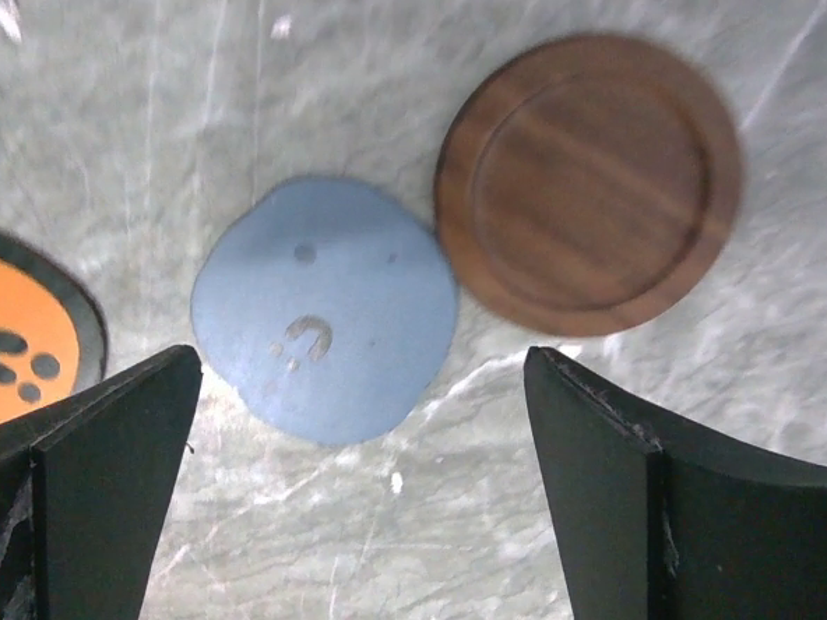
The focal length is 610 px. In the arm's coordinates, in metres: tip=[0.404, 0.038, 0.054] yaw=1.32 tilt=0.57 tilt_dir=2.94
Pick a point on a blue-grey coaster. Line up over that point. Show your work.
Blue-grey coaster: pixel (326, 292)
Going straight down, the gripper lands at: (371, 299)
Error right in the picture ~ -0.014 m
Error up in the picture ~ 0.003 m
Picture right, in the arm's axes = (cos(yaw), sin(yaw)) = (cos(1.32), sin(1.32)) = (0.248, 0.969)
Picture up, in the arm's axes = (-sin(yaw), cos(yaw)) = (-0.969, 0.248)
Move = error right * picture right + error up * picture up = -0.014 * (0.248, 0.969) + 0.003 * (-0.969, 0.248) = (-0.006, -0.013) m
Target = tip + move = (0.404, 0.038) + (-0.006, -0.013) = (0.398, 0.025) m
Length of the move = sqrt((-0.006)**2 + (-0.013)**2) = 0.014 m
Already lined up (within 0.02 m)? 0.014 < 0.02, so yes
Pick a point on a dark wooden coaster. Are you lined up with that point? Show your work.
Dark wooden coaster: pixel (588, 179)
Going straight down, the gripper lands at: (371, 299)
Error right in the picture ~ 0.063 m
Error up in the picture ~ 0.039 m
Picture right, in the arm's axes = (cos(yaw), sin(yaw)) = (cos(1.32), sin(1.32)) = (0.248, 0.969)
Picture up, in the arm's axes = (-sin(yaw), cos(yaw)) = (-0.969, 0.248)
Move = error right * picture right + error up * picture up = 0.063 * (0.248, 0.969) + 0.039 * (-0.969, 0.248) = (-0.022, 0.071) m
Target = tip + move = (0.404, 0.038) + (-0.022, 0.071) = (0.382, 0.109) m
Length of the move = sqrt((-0.022)**2 + 0.071**2) = 0.074 m
Lined up (within 0.02 m)? 0.074 >= 0.02, so no
